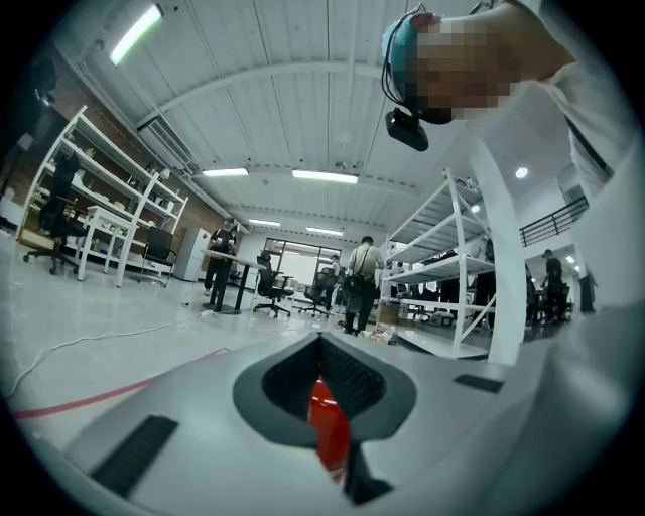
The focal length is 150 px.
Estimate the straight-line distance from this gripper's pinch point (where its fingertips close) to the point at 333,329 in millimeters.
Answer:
2337

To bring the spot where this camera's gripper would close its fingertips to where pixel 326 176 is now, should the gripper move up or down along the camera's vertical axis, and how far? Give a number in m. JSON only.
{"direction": "up", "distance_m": 1.472}

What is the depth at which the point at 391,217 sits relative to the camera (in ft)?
12.917

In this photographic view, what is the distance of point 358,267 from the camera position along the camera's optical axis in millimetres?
2106

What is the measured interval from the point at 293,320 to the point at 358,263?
4.403 ft

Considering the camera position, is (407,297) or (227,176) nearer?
(407,297)

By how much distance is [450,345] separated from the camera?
116.9 cm

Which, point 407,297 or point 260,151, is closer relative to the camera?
point 407,297

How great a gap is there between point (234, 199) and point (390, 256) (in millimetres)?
4760

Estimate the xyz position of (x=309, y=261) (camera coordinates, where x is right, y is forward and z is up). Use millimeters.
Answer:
(-403, 5173, -137)

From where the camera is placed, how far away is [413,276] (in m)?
1.949

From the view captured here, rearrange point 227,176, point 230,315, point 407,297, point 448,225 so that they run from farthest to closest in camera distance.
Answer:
point 227,176
point 407,297
point 230,315
point 448,225

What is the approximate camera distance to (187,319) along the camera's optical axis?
1.064 metres

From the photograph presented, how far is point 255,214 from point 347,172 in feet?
10.993

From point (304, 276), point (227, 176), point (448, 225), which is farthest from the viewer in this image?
point (304, 276)

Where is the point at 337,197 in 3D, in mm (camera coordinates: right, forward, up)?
(380, 3573, 1491)

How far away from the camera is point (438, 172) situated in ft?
6.946

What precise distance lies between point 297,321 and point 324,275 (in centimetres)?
117.4

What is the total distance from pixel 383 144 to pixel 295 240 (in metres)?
3.911

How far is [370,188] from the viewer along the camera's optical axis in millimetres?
3048

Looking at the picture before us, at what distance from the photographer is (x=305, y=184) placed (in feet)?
10.860

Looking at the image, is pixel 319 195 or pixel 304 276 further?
pixel 304 276

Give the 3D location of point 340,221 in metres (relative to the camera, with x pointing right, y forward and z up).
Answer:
(0.579, 4.661, 1.142)

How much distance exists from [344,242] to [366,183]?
2679 millimetres

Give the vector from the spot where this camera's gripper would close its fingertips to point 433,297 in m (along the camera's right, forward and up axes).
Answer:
(1.362, 1.468, -0.440)

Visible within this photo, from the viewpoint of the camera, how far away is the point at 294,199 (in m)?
3.954

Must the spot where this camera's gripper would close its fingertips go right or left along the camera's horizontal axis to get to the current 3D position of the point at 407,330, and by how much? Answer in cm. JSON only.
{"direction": "right", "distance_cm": 125.7}
